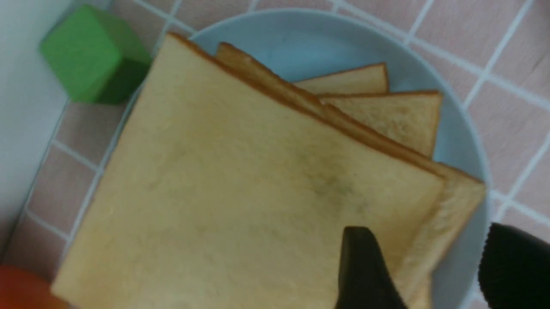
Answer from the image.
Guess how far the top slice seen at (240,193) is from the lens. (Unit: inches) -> 6.4
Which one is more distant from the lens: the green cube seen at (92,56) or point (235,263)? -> green cube seen at (92,56)
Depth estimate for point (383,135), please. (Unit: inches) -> 6.4
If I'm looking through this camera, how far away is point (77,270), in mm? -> 181
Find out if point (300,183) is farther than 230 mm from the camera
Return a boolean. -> False
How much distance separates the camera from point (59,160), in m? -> 0.256
